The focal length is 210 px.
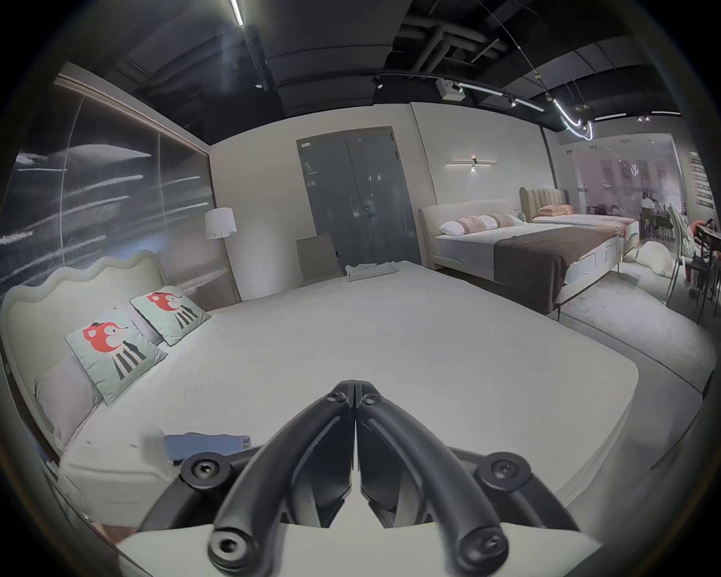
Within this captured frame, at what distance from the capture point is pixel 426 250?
10.305ft

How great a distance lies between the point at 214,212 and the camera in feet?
6.121

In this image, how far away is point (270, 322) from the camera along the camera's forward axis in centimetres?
87.7

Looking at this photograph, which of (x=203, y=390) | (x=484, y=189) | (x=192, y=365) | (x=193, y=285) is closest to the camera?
(x=203, y=390)

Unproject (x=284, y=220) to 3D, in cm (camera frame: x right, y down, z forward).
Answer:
(-105.5, -96.8, 276.4)

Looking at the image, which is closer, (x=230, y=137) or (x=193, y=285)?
(x=193, y=285)

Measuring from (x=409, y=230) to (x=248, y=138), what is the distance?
9.315 ft

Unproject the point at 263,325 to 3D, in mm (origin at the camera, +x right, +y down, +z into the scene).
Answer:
(-427, 155, 867)

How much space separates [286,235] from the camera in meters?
2.815

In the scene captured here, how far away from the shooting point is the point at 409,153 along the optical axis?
276.9 centimetres

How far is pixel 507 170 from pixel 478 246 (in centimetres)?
266.2

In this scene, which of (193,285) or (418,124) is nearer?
(193,285)

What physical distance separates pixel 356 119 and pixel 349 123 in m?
0.122

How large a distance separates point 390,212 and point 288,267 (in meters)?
1.672

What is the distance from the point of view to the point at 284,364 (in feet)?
1.733

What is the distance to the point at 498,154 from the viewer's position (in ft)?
9.510

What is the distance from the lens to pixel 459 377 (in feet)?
1.161

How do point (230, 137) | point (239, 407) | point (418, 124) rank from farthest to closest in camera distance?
1. point (418, 124)
2. point (230, 137)
3. point (239, 407)

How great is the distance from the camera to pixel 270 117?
2334mm

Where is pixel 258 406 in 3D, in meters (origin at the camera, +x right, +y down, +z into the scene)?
(-0.216, 0.247, 0.376)

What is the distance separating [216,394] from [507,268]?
6.509ft

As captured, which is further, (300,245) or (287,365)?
(300,245)

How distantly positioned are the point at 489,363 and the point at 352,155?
3134mm
